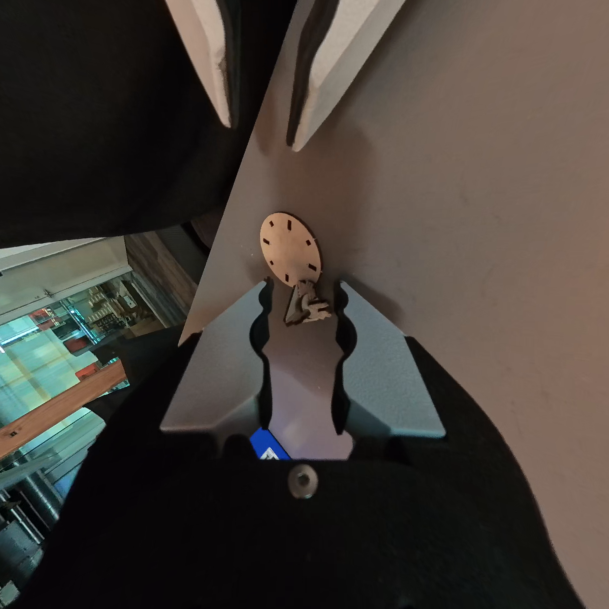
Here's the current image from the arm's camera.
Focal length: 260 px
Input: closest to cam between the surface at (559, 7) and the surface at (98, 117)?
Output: The surface at (559, 7), by the look of it.
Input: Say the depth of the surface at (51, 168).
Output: Estimated at 11.9cm.
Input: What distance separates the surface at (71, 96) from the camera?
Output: About 10.7cm.
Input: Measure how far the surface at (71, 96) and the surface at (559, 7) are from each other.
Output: Straight line: 16.6cm.
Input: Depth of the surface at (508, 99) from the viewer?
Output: Around 7.5cm.
